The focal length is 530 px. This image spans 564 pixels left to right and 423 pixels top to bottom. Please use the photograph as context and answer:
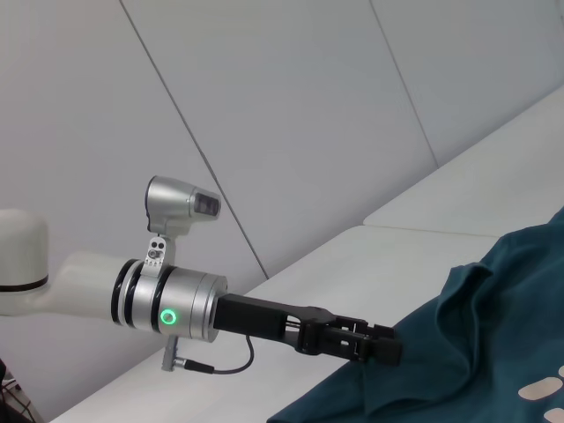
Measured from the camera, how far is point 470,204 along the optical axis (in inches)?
29.43

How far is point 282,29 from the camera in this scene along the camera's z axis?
871 mm

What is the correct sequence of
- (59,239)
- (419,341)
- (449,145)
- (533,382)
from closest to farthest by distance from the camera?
(533,382) → (419,341) → (59,239) → (449,145)

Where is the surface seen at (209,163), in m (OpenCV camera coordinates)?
(-0.125, -0.081, 0.857)

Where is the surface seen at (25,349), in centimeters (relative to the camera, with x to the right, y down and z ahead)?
(-37.8, 19.6, 78.1)

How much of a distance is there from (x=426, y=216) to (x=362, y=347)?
0.405 meters

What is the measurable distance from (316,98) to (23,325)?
0.573 m

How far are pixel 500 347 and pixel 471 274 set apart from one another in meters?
0.060

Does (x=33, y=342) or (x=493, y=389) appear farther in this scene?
(x=33, y=342)

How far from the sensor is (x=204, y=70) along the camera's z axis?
834mm

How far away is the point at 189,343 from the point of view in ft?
2.514

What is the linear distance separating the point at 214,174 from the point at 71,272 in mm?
435

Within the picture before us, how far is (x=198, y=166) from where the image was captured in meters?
0.848

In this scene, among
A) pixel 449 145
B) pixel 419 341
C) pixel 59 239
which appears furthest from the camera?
pixel 449 145

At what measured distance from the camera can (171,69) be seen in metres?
0.816

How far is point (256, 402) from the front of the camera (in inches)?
21.11

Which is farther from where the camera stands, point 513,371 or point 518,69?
point 518,69

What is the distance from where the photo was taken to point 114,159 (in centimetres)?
79.7

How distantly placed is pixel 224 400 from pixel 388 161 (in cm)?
54.8

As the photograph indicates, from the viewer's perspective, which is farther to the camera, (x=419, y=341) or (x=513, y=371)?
(x=419, y=341)

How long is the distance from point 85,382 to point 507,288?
0.626m

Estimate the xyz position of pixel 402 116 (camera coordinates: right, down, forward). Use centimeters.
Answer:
(20.7, -17.5, 96.2)

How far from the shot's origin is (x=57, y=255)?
2.566ft
